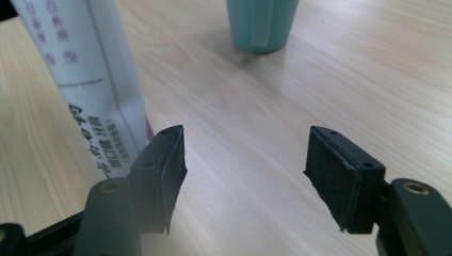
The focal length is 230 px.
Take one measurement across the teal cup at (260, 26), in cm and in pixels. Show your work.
True size ≈ 6.5 cm
Endpoints: (230, 26), (291, 26)
Size in pixels = 291 − 230 = 61 px
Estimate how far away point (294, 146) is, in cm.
19.0
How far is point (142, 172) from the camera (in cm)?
6.8
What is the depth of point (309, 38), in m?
0.277
